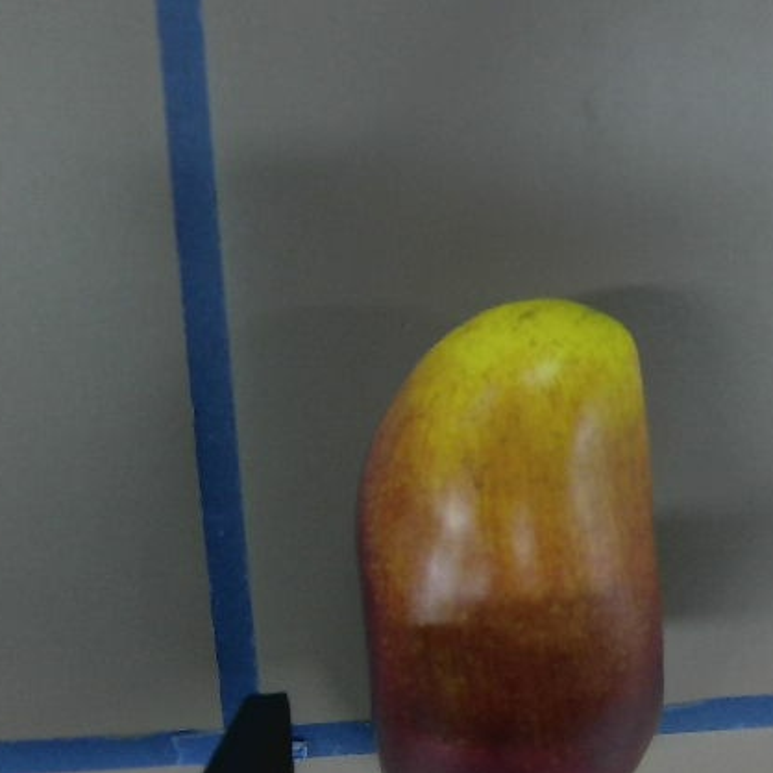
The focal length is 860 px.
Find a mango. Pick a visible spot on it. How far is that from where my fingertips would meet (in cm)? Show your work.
Where the fingertips would meet: at (546, 708), depth: about 16.0 cm
Mango: at (509, 577), depth: about 15.6 cm
Forward = object depth - fingertip depth = 15.6 - 16.0 = -0.4 cm
Right of the fingertips: about -0.7 cm
Down from the fingertips: about -2.5 cm
Distance = sqrt(forward^2 + right^2 + down^2) = sqrt((-0.4)^2 + (-0.7)^2 + (-2.5)^2) = 2.6 cm
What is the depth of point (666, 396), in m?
0.206
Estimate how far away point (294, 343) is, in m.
0.199
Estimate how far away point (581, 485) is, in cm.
15.8
